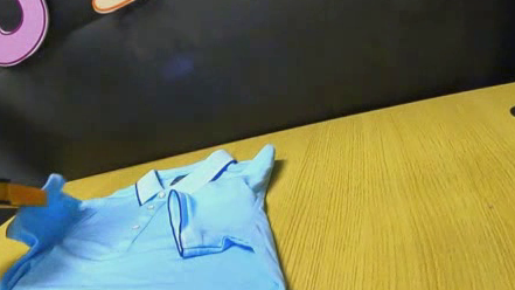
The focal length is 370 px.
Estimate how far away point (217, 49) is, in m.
0.613
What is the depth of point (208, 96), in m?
0.666
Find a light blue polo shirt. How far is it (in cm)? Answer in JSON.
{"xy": [147, 267], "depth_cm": 36.8}
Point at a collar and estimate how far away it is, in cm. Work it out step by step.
Pixel: (204, 171)
Edge pixels: (136, 192), (235, 162)
Span in the image = √((235 - 136)² + (192 - 162)²) = 103 px
Physical span ≈ 16.7 cm
Depth = focal length · physical span / span in the image = 370 · 16.7 / 103 = 60.0 cm
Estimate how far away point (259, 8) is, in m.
0.554
